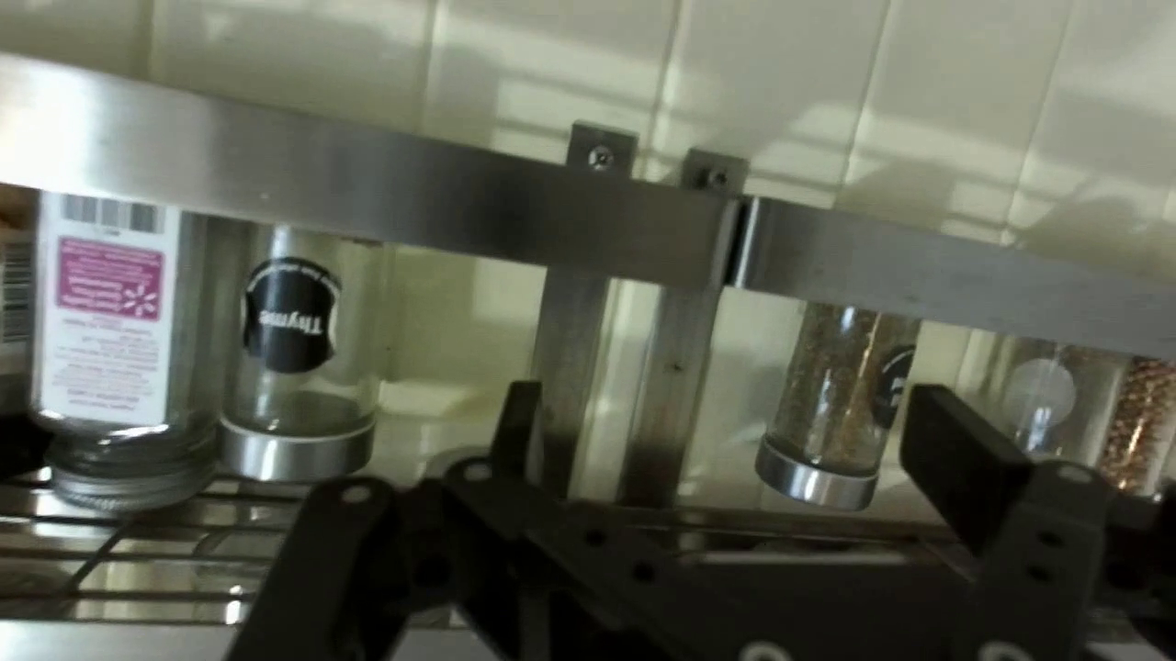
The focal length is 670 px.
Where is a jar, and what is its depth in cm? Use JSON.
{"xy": [836, 394], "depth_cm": 23.7}
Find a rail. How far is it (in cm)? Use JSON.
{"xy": [975, 279], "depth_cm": 19.4}
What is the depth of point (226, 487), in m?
0.24
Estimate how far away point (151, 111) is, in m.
0.14
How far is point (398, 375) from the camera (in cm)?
24.8
